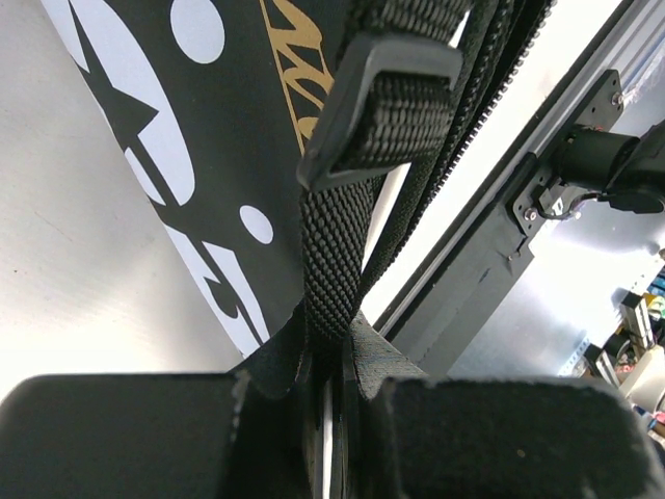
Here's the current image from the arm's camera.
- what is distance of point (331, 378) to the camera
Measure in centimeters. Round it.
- roughly 10 centimeters
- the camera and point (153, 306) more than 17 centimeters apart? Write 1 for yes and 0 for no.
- 1
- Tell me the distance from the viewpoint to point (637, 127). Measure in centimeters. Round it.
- roughly 54 centimeters
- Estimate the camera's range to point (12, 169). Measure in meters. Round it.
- roughly 0.21 meters
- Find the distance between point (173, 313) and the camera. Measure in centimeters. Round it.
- roughly 29 centimeters
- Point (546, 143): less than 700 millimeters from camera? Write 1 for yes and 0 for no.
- 1
